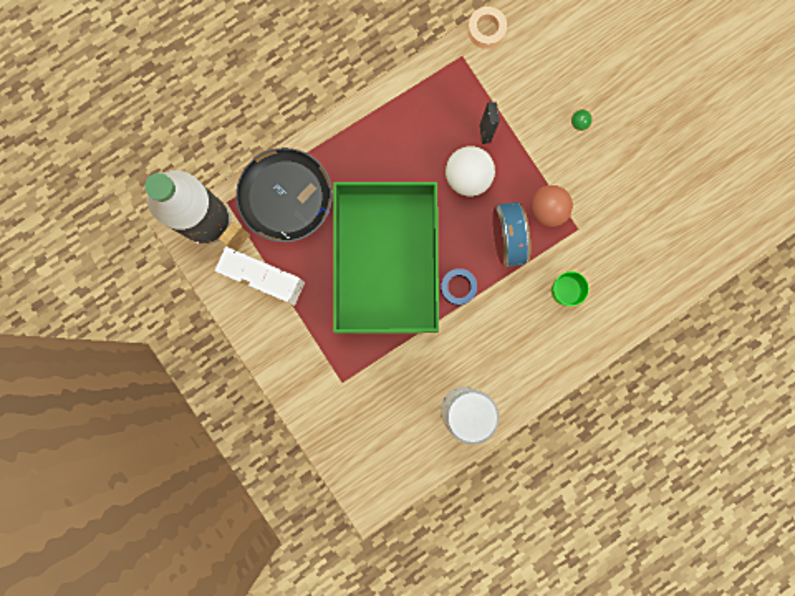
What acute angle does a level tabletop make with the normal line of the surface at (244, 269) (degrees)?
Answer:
90
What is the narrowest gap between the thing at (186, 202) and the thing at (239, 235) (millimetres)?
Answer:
13
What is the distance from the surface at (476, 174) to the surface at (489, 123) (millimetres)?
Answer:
68
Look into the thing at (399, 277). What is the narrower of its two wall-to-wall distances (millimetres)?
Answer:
130
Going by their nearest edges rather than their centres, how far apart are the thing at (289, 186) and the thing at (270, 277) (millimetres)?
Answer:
33
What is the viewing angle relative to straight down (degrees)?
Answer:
5
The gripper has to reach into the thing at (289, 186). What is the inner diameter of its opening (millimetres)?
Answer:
127
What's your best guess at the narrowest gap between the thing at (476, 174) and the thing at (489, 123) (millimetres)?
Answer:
19
